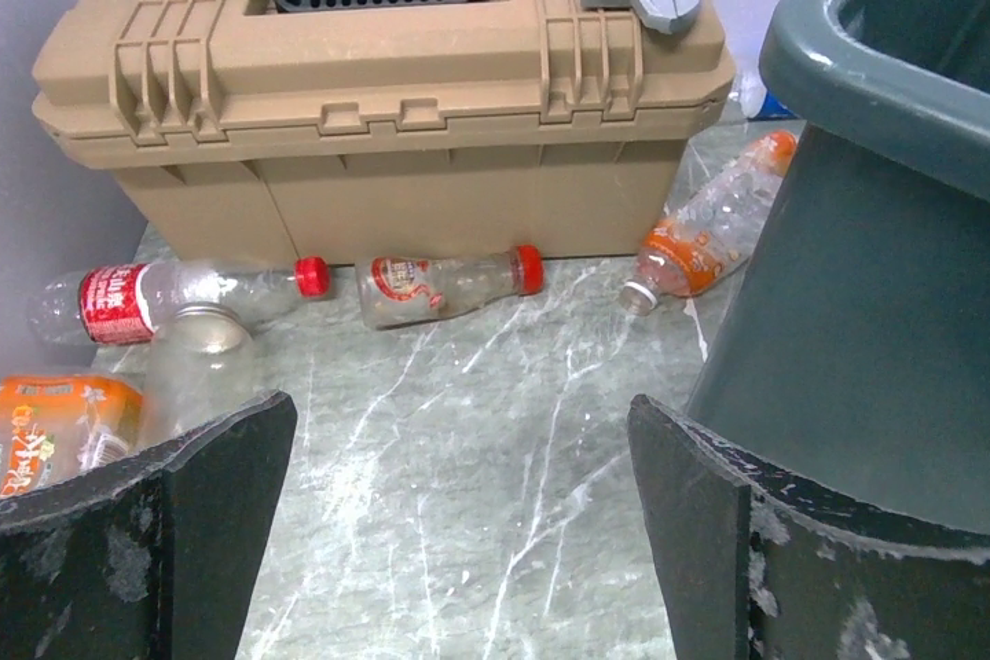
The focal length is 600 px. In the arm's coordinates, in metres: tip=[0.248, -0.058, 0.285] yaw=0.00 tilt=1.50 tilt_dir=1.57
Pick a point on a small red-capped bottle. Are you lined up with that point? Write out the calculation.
Small red-capped bottle: pixel (414, 289)
Going straight down, the gripper lands at: (478, 611)
Error right in the picture ≈ -0.050 m
Error up in the picture ≈ 0.217 m
Picture right, in the arm's axes = (cos(yaw), sin(yaw)) = (cos(0.00), sin(0.00)) = (1.000, 0.000)
Picture up, in the arm's axes = (-sin(yaw), cos(yaw)) = (0.000, 1.000)
Move = error right × picture right + error up × picture up = -0.050 × (1.000, 0.000) + 0.217 × (0.000, 1.000) = (-0.050, 0.217) m
New position = tip + move = (0.248, -0.058) + (-0.050, 0.217) = (0.198, 0.159) m
Length of the move = √((-0.050)² + 0.217²) = 0.223 m
Lined up (within 0.02 m)? 0.223 ≥ 0.02, so no
